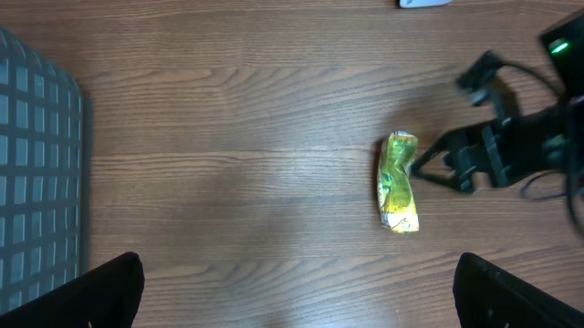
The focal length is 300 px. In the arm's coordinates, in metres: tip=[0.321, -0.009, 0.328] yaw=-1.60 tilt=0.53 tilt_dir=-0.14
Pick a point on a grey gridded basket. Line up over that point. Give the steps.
Grey gridded basket: pixel (46, 108)
Where the gripper would land: (276, 204)
Offset right in the picture ≈ -0.261 m
Offset up in the picture ≈ 0.109 m
Picture right, in the arm's axes = (cos(yaw), sin(yaw)) = (cos(-1.60), sin(-1.60)) = (-0.029, -1.000)
Picture up, in the arm's axes = (-sin(yaw), cos(yaw)) = (1.000, -0.029)
Move = offset right × picture right + offset up × picture up = -0.261 × (-0.029, -1.000) + 0.109 × (1.000, -0.029) = (0.117, 0.258) m
Goal = tip + move = (0.321, -0.009) + (0.117, 0.258) = (0.438, 0.249) m
Length of the move = √(0.117² + 0.258²) = 0.283 m
Lined up before moving (within 0.02 m)? 0.283 ≥ 0.02, so no
